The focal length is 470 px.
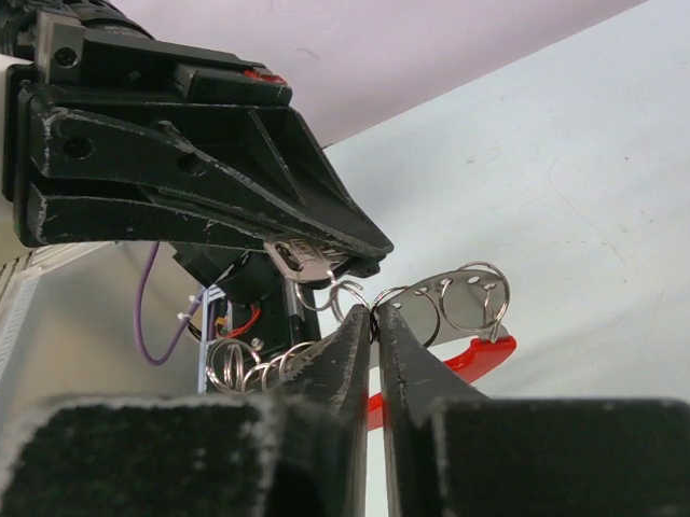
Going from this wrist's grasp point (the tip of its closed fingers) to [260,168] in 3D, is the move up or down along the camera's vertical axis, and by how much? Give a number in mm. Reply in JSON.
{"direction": "up", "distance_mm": 54}

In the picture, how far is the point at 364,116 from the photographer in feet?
2.559

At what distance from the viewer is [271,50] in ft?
2.248

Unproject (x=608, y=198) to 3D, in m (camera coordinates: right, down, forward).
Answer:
(0.277, -0.063, 0.466)

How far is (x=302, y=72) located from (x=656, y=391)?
0.620 metres

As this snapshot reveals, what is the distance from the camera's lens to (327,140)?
0.802 m

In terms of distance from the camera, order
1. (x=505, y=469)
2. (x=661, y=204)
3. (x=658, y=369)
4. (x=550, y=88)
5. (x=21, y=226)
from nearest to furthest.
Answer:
(x=505, y=469), (x=21, y=226), (x=658, y=369), (x=661, y=204), (x=550, y=88)

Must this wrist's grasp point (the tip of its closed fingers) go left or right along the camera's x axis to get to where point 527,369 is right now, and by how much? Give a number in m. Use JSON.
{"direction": "right", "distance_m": 0.149}

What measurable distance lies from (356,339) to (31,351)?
748 millimetres

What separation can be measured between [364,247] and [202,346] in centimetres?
44.5

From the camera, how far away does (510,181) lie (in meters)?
0.536

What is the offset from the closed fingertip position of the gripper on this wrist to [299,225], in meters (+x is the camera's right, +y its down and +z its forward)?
(-0.027, -0.030, 0.025)

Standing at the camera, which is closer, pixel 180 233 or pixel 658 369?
pixel 180 233

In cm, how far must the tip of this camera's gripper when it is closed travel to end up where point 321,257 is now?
4.3

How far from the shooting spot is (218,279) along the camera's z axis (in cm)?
50.9

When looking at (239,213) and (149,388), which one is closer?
(239,213)

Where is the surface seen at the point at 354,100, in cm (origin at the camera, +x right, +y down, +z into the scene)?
(1.6, -25.8, 75.7)

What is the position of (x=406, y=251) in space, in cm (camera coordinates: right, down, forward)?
(7.2, -0.8, 53.5)

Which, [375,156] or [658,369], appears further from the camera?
[375,156]

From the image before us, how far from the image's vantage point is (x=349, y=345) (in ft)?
0.341

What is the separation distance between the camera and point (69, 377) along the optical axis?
63.7 centimetres

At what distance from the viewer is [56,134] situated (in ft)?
0.457

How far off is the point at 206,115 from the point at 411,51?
2.034 feet

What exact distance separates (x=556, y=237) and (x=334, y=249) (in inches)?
14.17

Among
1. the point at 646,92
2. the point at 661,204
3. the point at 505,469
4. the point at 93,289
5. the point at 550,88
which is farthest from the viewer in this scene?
the point at 93,289

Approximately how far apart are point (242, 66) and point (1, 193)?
9.8 centimetres

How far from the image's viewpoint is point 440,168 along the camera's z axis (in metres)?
0.599
